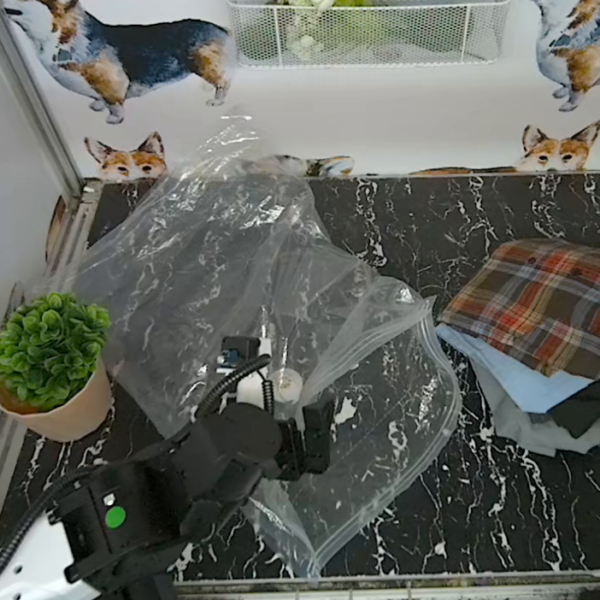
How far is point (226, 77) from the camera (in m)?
1.105
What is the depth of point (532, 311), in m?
0.899
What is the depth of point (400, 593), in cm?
79.4
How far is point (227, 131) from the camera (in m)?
1.138
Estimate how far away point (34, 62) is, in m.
1.068
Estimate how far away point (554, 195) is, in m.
1.223
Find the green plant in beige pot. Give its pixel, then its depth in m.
(50, 376), 0.825 m
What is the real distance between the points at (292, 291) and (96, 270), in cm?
34.8
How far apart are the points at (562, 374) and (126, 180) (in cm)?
89.0
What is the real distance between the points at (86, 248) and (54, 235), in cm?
10.8
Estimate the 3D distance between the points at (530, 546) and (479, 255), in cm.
47.2
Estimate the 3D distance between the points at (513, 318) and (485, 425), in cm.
16.5
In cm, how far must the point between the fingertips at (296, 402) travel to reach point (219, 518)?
20.0
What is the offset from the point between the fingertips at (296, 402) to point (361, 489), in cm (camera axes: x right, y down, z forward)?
7.5, 15.6, 14.3
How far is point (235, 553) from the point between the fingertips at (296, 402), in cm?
25.3
